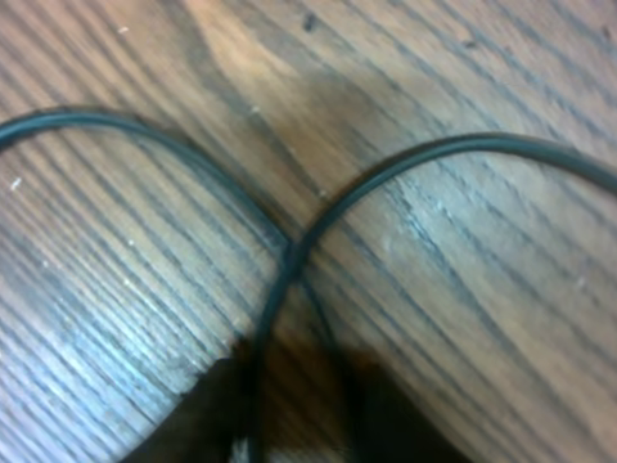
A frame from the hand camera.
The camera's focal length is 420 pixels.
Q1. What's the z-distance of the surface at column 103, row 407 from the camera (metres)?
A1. 0.101 metres

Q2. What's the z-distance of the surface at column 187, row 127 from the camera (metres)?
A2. 0.094 metres

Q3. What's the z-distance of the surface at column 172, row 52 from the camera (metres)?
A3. 0.093 metres

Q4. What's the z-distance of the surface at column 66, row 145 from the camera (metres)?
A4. 0.095 metres

